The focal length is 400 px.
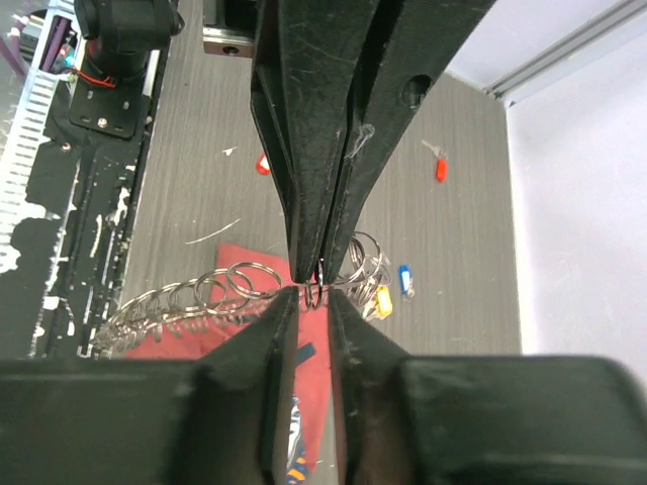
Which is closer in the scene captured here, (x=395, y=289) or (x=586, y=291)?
(x=395, y=289)

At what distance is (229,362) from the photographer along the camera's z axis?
0.077m

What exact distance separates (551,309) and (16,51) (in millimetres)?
905

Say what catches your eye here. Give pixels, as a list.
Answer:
- keyring (315,293)

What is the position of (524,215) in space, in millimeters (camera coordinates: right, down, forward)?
(433, -66, 830)

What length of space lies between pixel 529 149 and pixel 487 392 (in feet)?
3.130

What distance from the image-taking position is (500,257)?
78.1 centimetres

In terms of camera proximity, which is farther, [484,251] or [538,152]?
[538,152]

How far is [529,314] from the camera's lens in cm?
77.5

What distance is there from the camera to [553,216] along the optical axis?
77.4 cm

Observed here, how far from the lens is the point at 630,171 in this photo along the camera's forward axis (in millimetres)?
670

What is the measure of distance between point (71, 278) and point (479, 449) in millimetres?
484

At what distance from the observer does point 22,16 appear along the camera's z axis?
455 mm

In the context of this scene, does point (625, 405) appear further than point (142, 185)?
No

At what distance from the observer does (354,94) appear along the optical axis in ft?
0.356

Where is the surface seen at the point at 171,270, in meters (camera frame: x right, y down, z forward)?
(-0.177, 0.028, 0.478)

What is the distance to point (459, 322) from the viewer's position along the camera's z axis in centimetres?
68.9

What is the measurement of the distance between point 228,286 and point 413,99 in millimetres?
407
